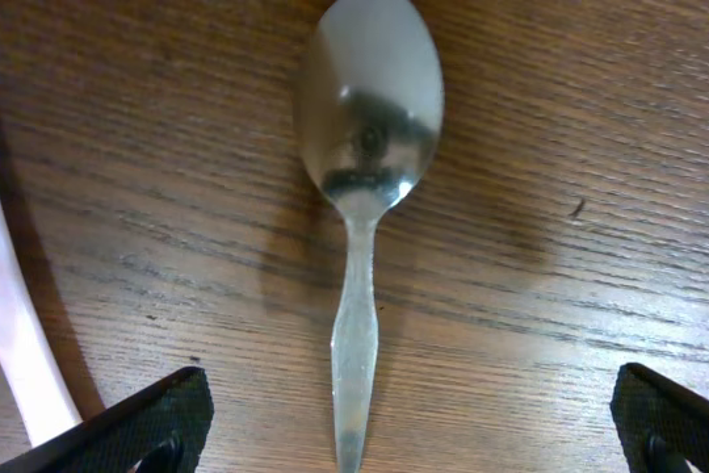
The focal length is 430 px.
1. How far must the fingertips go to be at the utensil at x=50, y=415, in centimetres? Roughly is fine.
About 10 cm from the utensil at x=50, y=415.
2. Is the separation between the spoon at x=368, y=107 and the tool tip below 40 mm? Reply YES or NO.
NO
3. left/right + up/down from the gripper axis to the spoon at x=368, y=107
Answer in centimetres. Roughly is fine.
Move the gripper 1 cm to the left and 6 cm up.
